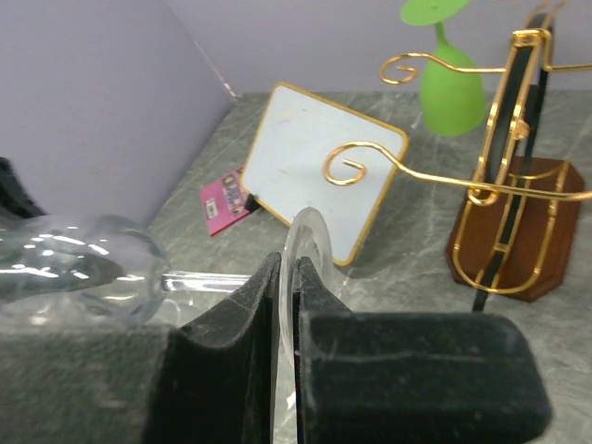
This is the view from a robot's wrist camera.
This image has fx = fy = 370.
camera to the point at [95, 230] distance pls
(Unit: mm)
Approximately 180 millimeters.
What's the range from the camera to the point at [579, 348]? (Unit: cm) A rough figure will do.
Roughly 39 centimeters.
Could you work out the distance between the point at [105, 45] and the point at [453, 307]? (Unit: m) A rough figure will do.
Around 0.78 meters, point to point.
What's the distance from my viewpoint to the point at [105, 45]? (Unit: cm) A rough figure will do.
Looks like 72 centimeters.
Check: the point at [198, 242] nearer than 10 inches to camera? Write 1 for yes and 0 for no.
0
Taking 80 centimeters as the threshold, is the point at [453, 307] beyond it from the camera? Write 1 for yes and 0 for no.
0
